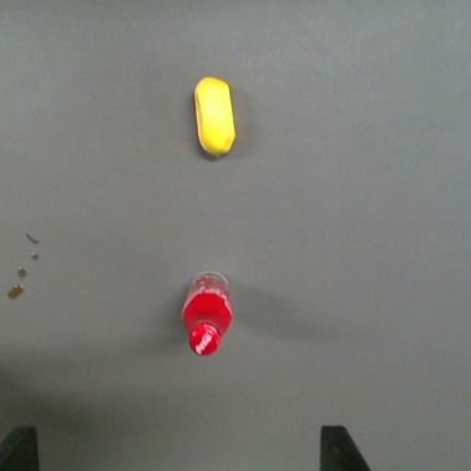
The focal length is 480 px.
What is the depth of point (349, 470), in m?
0.111
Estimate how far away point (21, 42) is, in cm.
55.6
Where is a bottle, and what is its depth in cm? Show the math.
Location: (207, 308)
Edges: (182, 317), (231, 310)
Apparent size = sqrt((231 - 182)**2 + (317 - 310)**2) = 49 px
Actual size ~ 5.0 cm
Distance = focal length * actual size / apparent size = 480 * 5.0 / 49 = 49.0 cm
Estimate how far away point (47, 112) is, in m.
0.570
